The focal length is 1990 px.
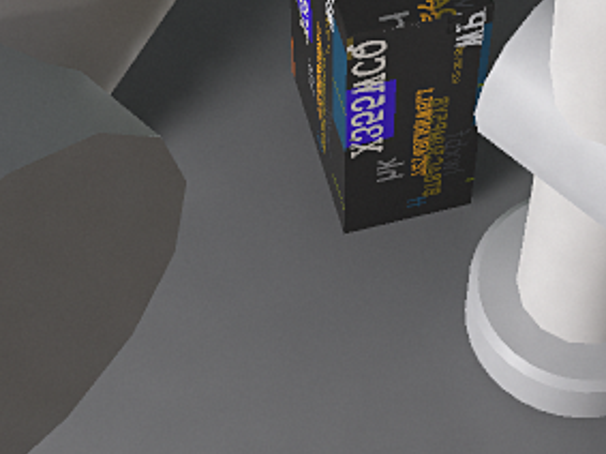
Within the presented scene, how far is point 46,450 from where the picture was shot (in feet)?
2.95

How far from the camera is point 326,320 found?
0.93 m

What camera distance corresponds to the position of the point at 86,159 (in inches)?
11.18

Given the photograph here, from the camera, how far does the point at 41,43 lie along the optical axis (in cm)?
29.5

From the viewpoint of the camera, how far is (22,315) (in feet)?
0.98

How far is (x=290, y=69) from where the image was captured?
1001 mm

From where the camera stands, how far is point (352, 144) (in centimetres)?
88.4

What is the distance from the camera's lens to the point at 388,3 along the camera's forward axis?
0.82 meters
